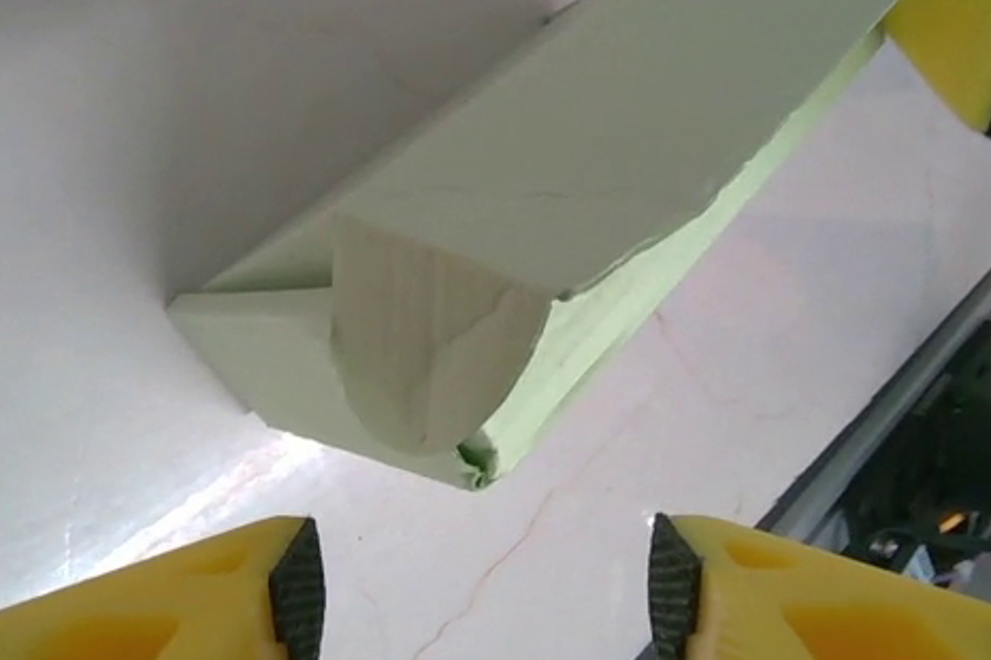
The in-plane displacement between the gripper axis and the paper box at [623, 165] amounts to 2.0 cm to the right and 2.9 cm up.
Ignoring sideways offset, the paper box at [623, 165] is ahead of the fingertips along the tool axis by 4.8 cm.
